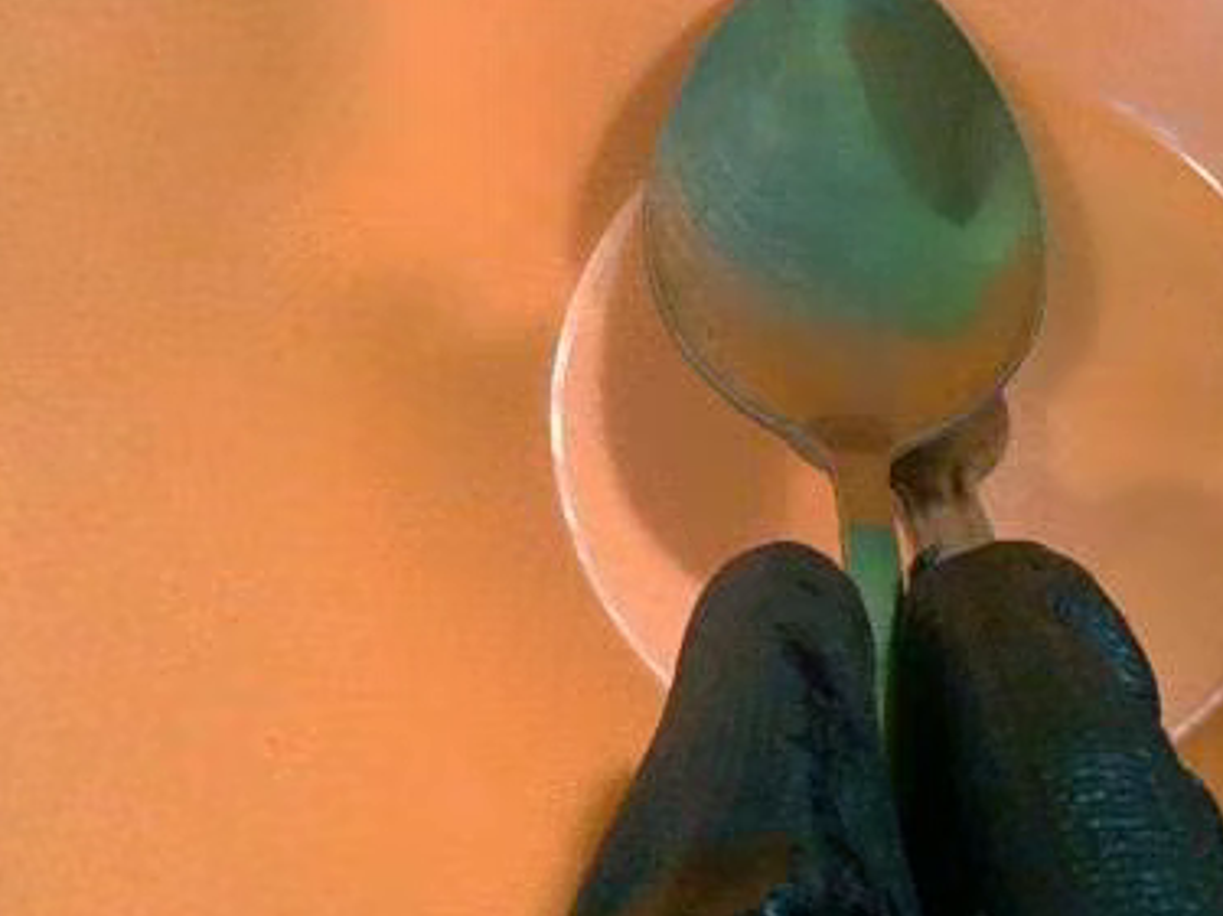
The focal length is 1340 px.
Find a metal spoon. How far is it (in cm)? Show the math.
Position in the image: (849, 206)
Endpoints: (716, 389), (1038, 185)
Span in pixels = √((1038 - 716)² + (389 - 185)²) = 381 px
Physical span ≈ 4.2 cm
Depth = focal length × physical span / span in pixels = 1340 × 4.2 / 381 = 14.8 cm
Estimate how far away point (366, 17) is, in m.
0.13
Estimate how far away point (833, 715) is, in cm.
7.2
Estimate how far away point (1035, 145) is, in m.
0.15
